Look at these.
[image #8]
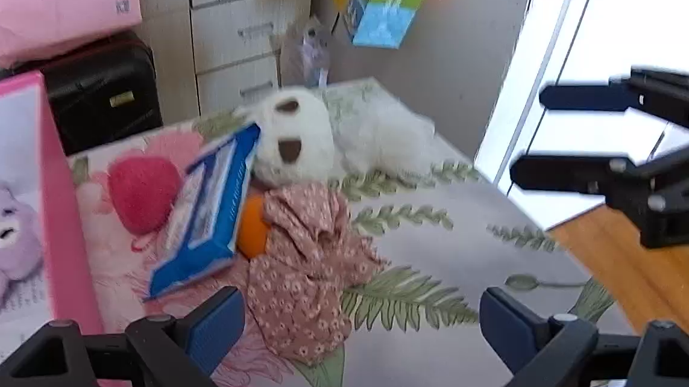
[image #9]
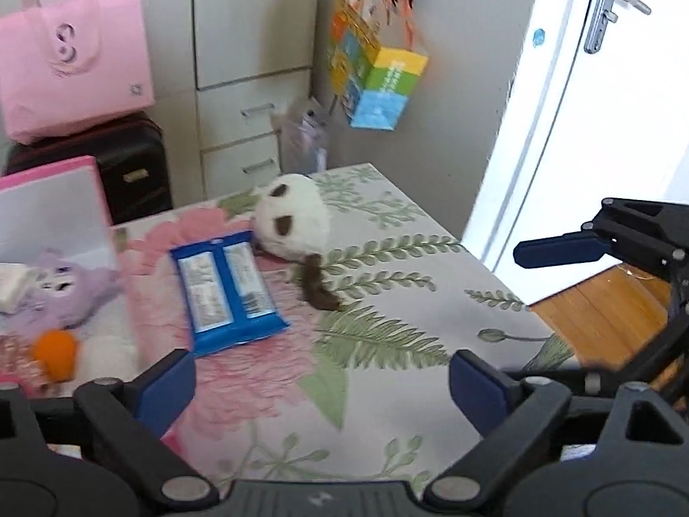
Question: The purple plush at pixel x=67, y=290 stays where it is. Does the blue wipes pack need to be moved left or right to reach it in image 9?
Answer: Left.

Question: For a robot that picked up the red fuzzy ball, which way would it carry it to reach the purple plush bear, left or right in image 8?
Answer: Left.

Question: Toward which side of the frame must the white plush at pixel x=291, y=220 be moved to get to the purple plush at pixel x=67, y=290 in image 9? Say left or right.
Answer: Left.

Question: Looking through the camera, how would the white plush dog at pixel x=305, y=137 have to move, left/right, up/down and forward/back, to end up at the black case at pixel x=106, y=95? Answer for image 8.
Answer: Left by 413 mm, then up by 132 mm, then forward by 383 mm.

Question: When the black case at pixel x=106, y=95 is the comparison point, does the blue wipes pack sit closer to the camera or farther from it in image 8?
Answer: Closer.

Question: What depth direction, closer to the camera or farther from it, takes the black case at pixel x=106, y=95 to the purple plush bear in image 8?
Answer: Closer.

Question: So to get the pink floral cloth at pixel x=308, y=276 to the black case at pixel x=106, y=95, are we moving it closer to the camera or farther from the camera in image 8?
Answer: Farther.

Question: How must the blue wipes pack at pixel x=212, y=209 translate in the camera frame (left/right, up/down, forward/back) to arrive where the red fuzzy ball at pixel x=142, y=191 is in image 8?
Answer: Left by 64 mm, then up by 11 mm, then forward by 27 mm.

